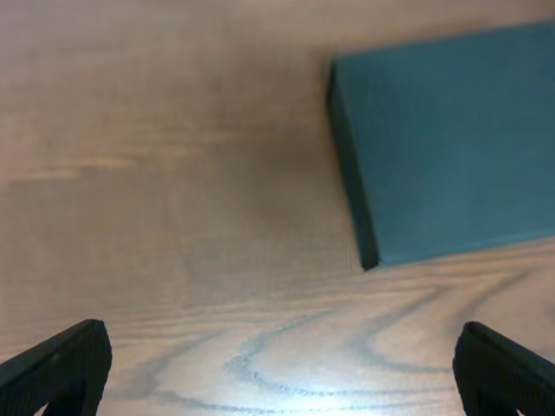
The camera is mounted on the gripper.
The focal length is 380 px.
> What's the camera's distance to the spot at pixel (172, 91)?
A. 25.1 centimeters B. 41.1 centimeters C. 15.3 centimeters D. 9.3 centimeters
B. 41.1 centimeters
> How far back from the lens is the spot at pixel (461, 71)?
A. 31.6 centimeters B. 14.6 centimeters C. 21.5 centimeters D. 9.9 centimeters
A. 31.6 centimeters
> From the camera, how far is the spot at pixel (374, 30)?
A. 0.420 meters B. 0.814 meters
A. 0.420 meters
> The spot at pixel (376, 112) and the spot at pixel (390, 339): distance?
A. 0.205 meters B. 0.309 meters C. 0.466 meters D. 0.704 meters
A. 0.205 meters
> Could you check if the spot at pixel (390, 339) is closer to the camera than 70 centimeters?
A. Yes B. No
A. Yes
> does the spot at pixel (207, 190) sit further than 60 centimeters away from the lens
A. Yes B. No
B. No
